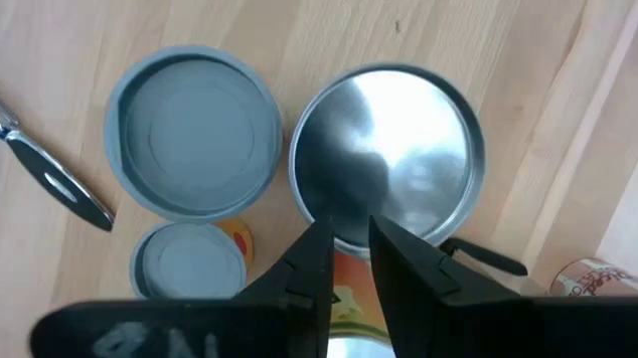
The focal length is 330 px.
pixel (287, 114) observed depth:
20.4 cm
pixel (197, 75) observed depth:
12.2 cm
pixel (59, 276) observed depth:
25.6 cm
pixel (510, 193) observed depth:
26.6 cm
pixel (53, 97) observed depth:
23.6 cm
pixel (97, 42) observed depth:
23.1 cm
